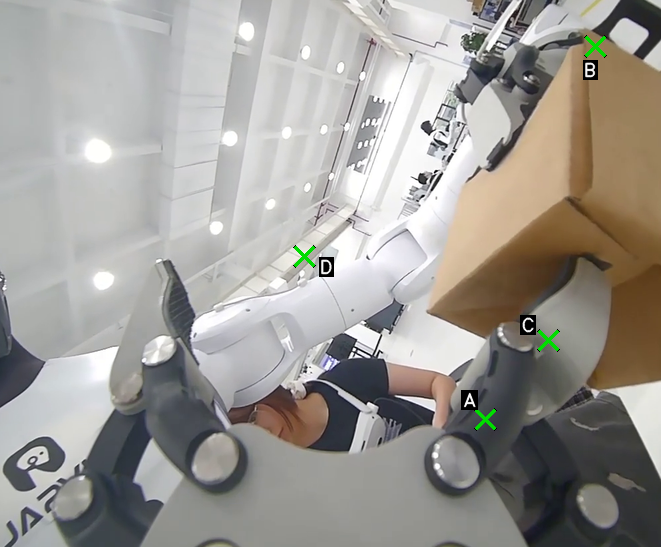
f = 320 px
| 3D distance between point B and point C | 9.5 centimeters |
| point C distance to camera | 7.5 centimeters |
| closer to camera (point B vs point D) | Point B |
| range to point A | 6.6 centimeters |
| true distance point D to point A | 659.1 centimeters |
